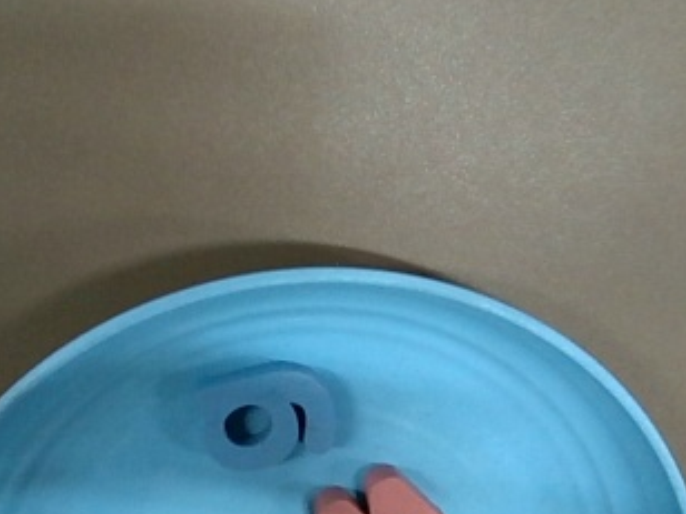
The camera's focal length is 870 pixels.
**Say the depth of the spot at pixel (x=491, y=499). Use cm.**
22.2 cm

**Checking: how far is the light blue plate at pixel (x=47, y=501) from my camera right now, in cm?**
20.2 cm

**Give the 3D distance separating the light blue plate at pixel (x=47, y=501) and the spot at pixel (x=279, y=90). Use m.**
0.112 m

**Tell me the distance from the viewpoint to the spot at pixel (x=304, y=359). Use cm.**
20.7 cm

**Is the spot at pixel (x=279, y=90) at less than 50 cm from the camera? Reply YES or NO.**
YES

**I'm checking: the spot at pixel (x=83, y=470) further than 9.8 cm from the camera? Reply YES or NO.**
YES

